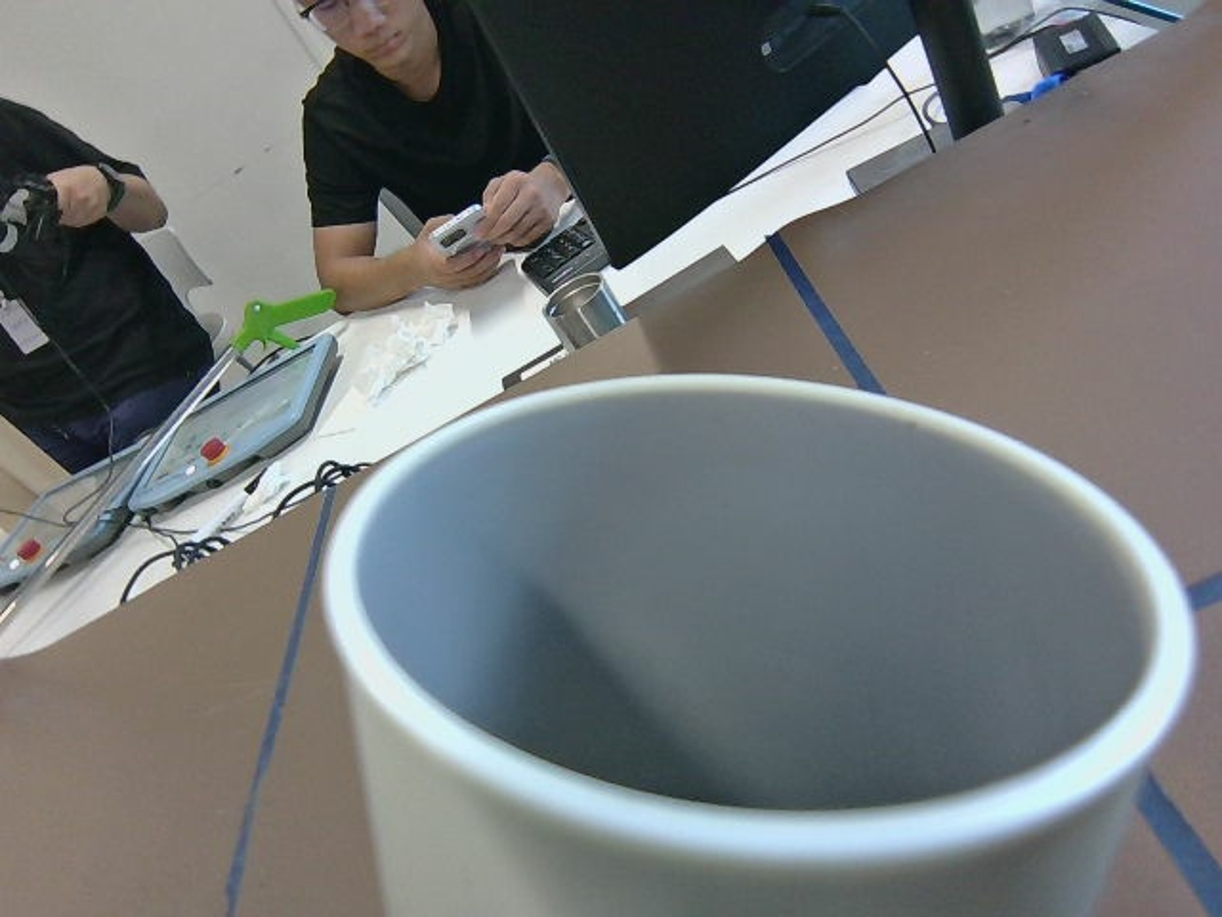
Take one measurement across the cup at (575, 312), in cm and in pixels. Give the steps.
Actual size ~ 5.5 cm
Endpoints: (551, 326), (612, 293)
Apparent size = sqrt((612 - 551)**2 + (326 - 293)**2) = 69 px
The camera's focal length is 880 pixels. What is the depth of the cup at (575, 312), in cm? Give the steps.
Distance from the camera = focal length * actual size / apparent size = 880 * 5.5 / 69 = 70.1 cm
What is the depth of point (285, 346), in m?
1.268
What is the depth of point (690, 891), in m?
0.062
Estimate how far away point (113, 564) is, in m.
1.101
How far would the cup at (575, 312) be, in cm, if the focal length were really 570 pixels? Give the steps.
Distance from the camera = focal length * actual size / apparent size = 570 * 5.5 / 69 = 45.4 cm
